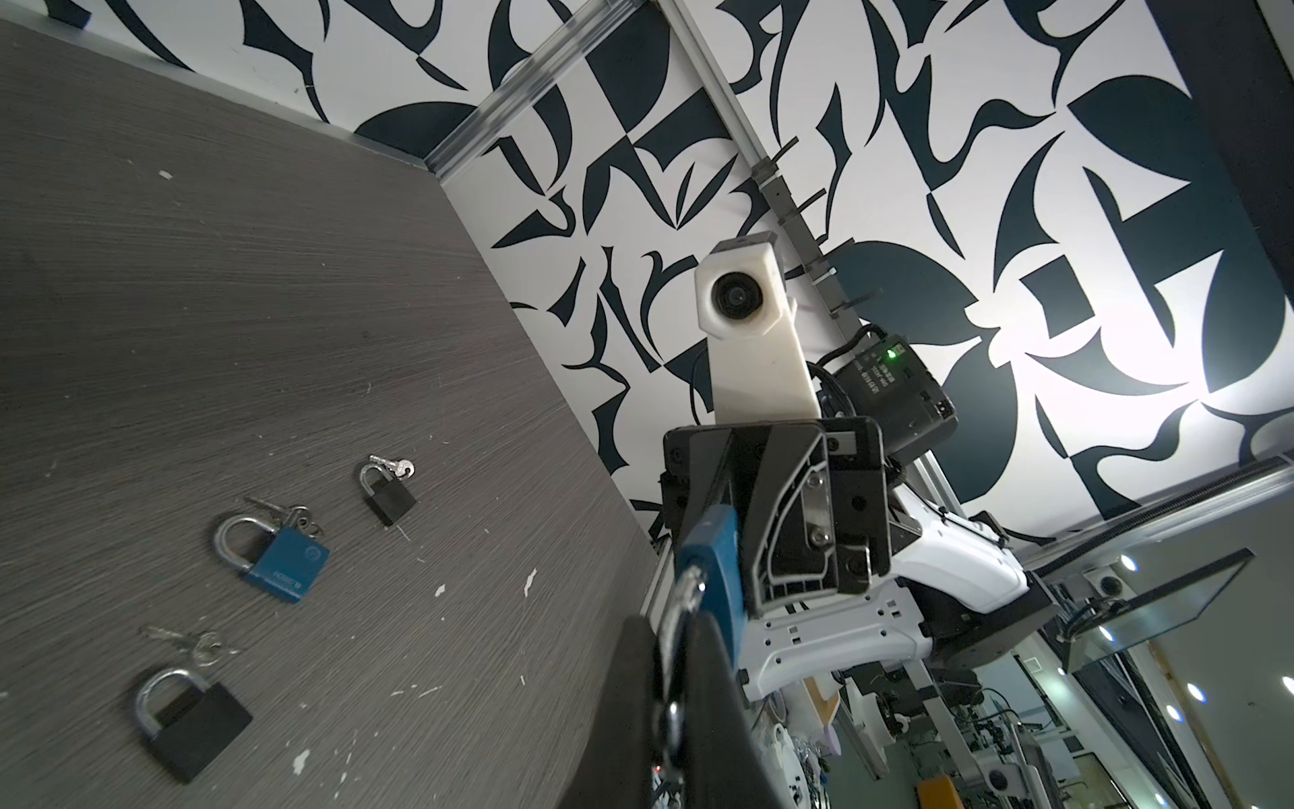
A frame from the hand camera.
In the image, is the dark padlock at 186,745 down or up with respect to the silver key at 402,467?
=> down
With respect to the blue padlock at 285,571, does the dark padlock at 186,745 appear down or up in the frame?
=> down
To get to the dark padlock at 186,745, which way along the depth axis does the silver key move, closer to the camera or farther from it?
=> closer
